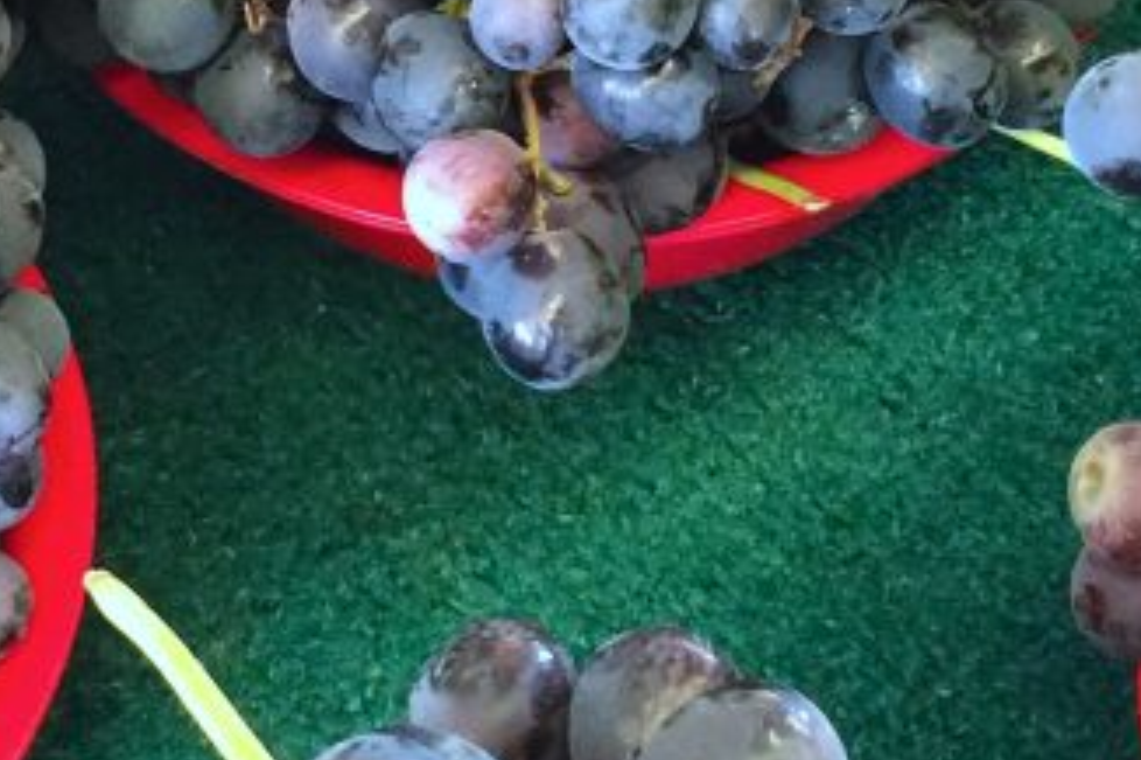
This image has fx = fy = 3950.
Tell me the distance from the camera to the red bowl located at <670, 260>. 23.3 inches.
